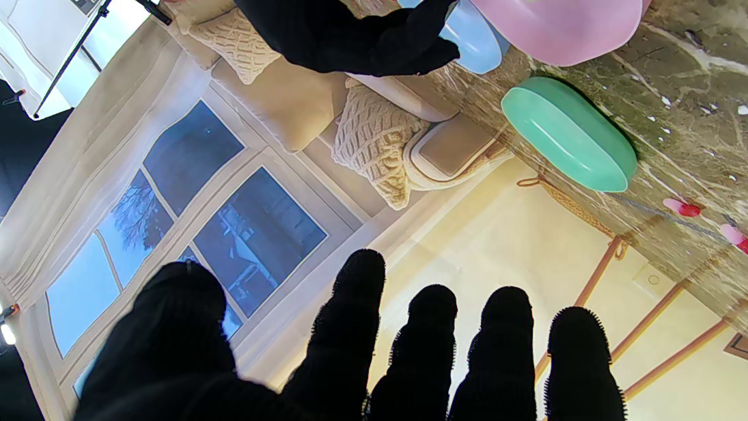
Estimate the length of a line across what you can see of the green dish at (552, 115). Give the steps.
Physical span ≈ 12.4 cm
Opposite edges: (520, 85), (627, 186)
Apparent span = √((627 − 520)² + (186 − 85)²) = 147 px
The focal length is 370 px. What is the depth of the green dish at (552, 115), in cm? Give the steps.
Distance = focal length × physical span ÷ apparent span = 370 × 12.4 ÷ 147 = 31.2 cm
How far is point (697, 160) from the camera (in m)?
0.245
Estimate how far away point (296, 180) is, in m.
0.724
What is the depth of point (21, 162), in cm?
264.4
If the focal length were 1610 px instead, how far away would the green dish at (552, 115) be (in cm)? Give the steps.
Distance = focal length × physical span ÷ apparent span = 1610 × 12.4 ÷ 147 = 135.8 cm
